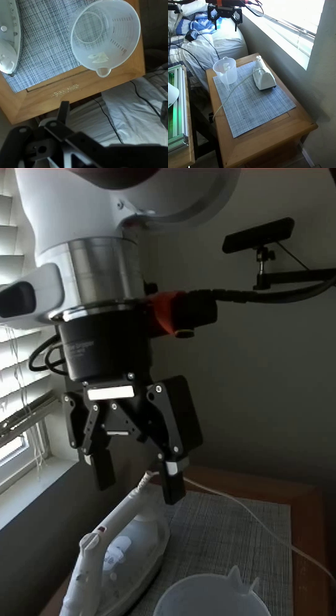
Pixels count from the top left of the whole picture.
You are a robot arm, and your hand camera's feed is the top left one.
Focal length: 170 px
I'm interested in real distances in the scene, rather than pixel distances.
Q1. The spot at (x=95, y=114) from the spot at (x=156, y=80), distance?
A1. 31.8 cm

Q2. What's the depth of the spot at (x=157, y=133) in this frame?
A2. 64.2 cm

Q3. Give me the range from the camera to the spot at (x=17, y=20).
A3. 33.8 cm

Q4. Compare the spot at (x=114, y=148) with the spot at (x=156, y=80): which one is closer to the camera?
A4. the spot at (x=114, y=148)

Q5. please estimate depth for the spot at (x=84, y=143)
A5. 8.9 cm

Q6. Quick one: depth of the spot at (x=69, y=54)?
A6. 43.4 cm

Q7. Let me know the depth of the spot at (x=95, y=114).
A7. 76.7 cm

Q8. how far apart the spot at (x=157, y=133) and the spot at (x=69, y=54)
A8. 45.7 cm

